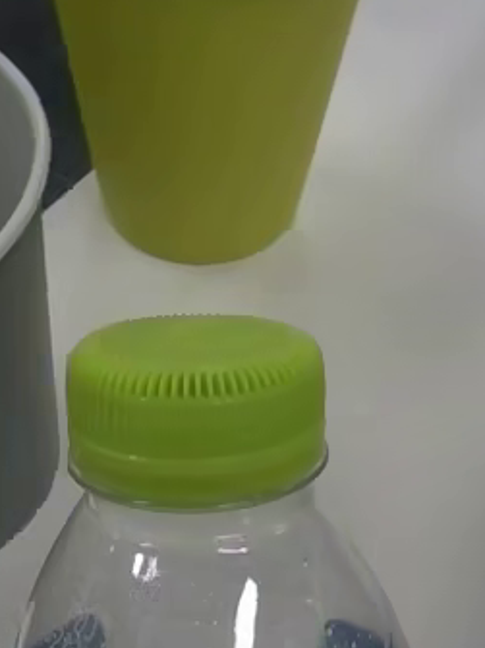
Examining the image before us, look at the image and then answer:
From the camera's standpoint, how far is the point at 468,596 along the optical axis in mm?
430

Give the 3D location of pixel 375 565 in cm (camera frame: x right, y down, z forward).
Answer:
(7.9, 14.3, 43.8)

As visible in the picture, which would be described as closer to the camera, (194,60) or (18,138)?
(18,138)

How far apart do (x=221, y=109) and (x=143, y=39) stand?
6.1 centimetres

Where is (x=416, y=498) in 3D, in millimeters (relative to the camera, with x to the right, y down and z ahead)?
(109, 109, 469)

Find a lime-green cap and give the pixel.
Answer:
(198, 409)

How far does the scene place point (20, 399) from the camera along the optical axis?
0.347 meters

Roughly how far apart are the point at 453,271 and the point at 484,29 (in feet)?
1.133

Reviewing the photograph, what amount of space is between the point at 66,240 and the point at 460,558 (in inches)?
14.21

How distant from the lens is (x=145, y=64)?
439 millimetres

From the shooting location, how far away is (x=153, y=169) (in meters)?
0.508

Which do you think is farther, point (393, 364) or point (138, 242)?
point (138, 242)

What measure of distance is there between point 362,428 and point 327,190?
22.8 centimetres

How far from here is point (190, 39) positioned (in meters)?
0.419

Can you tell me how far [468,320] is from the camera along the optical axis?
1.852 feet

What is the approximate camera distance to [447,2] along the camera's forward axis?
0.841 meters

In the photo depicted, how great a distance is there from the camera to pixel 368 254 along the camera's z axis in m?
0.599
